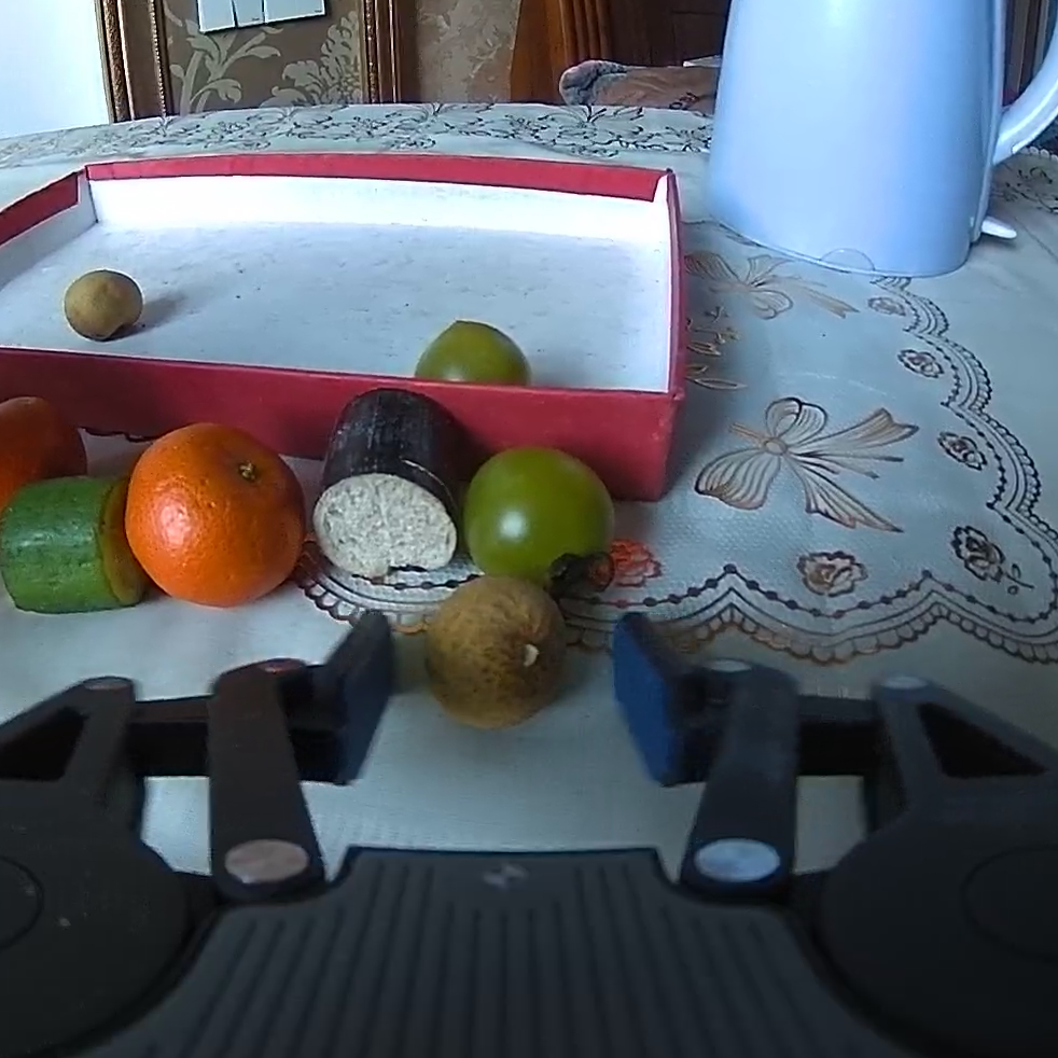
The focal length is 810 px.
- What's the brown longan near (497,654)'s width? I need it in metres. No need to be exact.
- 0.03 metres
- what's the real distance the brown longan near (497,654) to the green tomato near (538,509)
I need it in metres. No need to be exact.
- 0.04 metres
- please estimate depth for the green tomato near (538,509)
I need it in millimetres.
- 173 millimetres
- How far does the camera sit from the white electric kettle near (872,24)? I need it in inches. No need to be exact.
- 12 inches
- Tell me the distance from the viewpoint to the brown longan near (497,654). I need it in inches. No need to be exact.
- 6 inches
